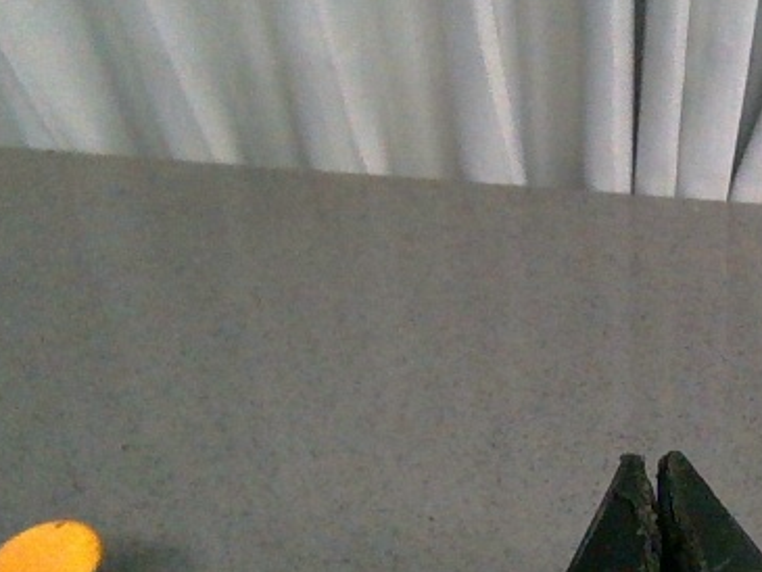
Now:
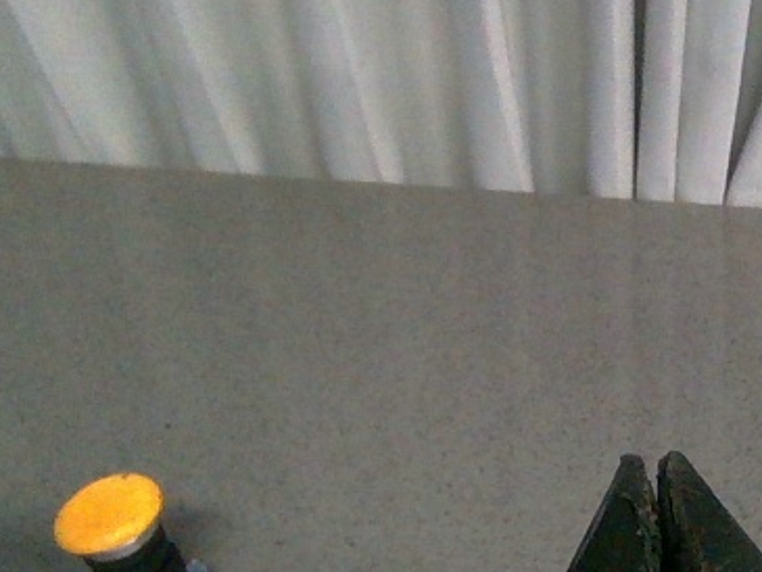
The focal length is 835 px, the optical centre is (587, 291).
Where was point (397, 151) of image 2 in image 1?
[382, 141]
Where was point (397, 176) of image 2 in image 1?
[382, 167]
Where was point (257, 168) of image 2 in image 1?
[233, 157]
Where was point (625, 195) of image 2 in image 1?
[623, 189]
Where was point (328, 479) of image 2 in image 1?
[298, 509]
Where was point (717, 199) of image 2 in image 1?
[721, 195]
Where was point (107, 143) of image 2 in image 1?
[75, 129]
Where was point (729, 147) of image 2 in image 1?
[734, 143]
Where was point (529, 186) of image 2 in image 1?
[521, 179]
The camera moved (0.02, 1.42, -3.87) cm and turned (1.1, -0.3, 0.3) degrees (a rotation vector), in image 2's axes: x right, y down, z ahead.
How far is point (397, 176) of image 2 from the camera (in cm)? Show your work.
Same point in image 1: (382, 167)
Lens distortion: small
Without the rotation = (382, 167) rotated by (-1.1, 0.3, -0.3) degrees = (387, 185)
Parallax in x = 387 - 397 = -10 px
Pixels from centre = 387 - 587 = -200 px
Depth = (focal length * move right - pixels from centre * move ahead) / parallax = (835 * 0.02 - (-200) * (-3.87)) / (-10) = (16.7 - 774) / (-10) = -757.3 / (-10) = 75.7 cm
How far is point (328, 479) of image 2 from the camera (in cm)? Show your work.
Same point in image 1: (298, 509)
Lens distortion: small
Without the rotation = (298, 509) rotated by (-1.1, 0.3, -0.3) degrees = (303, 527)
Parallax in y = 527 - 479 = 48 px
Pixels from centre = 527 - 291 = 236 px
Depth = (focal length * move down - pixels from centre * move ahead) / parallax = (835 * 1.42 - 236 * (-3.87)) / 48 = (1185.7 - (-913.32)) / 48 = 2099.02 / 48 = 43.7 cm
